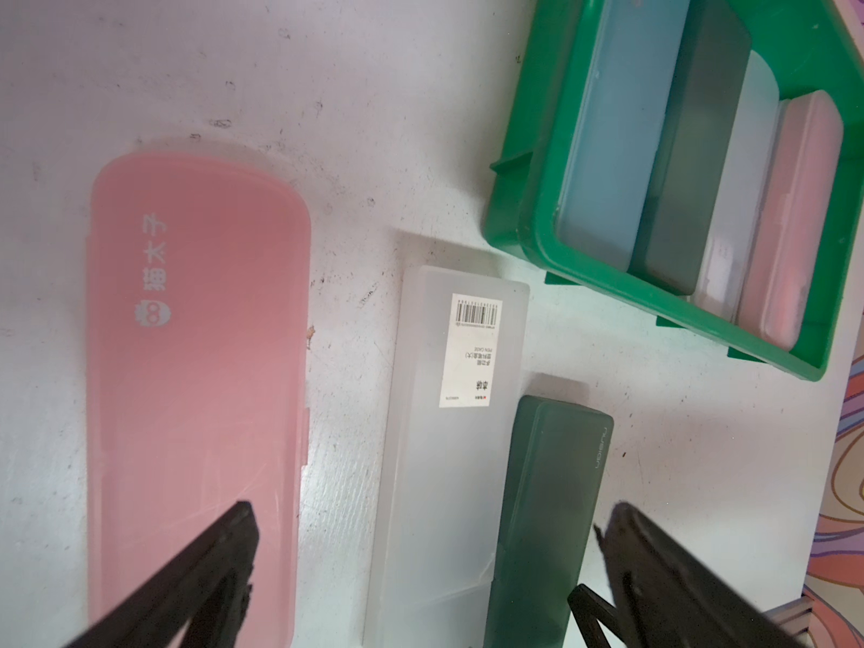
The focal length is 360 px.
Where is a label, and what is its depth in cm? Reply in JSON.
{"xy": [472, 336], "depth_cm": 19.0}
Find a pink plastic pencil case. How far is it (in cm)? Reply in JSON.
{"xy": [198, 235], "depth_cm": 13.8}
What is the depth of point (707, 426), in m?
0.36
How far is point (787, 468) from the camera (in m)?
0.47
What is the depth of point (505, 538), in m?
0.23
